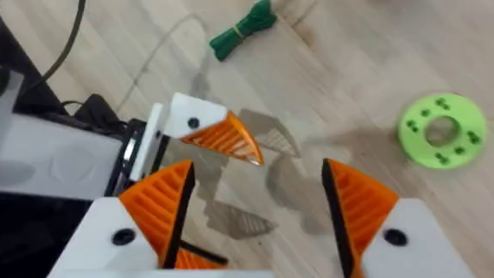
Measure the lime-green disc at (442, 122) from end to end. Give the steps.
Actual size: about 8.5 cm
Endpoints: (442, 93), (442, 168)
Size in the image = 168 - 93 = 75 px
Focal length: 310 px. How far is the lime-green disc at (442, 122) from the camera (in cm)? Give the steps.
Depth = focal length * actual size / size in the image = 310 * 8.5 / 75 = 35.1 cm
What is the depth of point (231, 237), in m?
0.464
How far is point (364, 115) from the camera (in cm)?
39.8
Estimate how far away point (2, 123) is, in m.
0.206
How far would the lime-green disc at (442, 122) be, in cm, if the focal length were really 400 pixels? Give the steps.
Depth = focal length * actual size / size in the image = 400 * 8.5 / 75 = 45.3 cm
